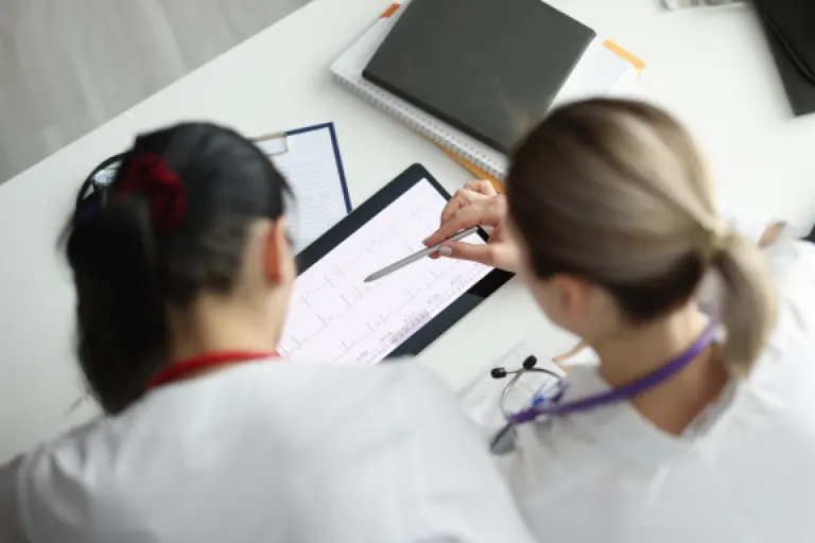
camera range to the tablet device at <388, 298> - 4 ft
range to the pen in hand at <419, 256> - 4 ft
